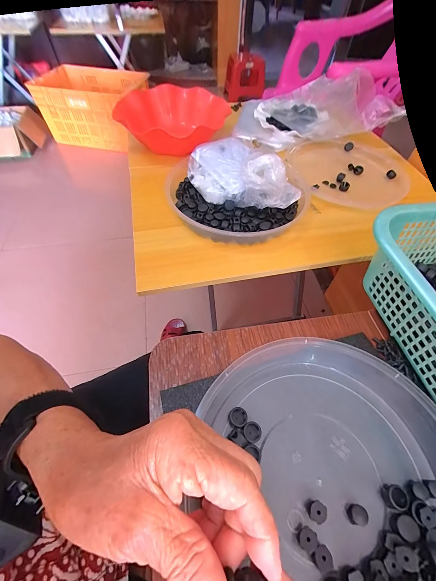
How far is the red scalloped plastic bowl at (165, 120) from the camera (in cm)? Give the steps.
Opposite edges: (112, 112), (231, 112)
Real span ≈ 26.8 cm
Span in the image = 231 - 112 = 119 px
Focal length ≈ 260 px
Distance = focal length × real span / span in the image = 260 × 26.8 / 119 = 58.6 cm
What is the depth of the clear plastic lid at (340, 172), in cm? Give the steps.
Opposite edges: (288, 161), (410, 185)
Real span ≈ 25.2 cm
Span in the image = √((410 - 288)² + (185 - 161)²) = 124 px
Distance = focal length × real span / span in the image = 260 × 25.2 / 124 = 52.8 cm
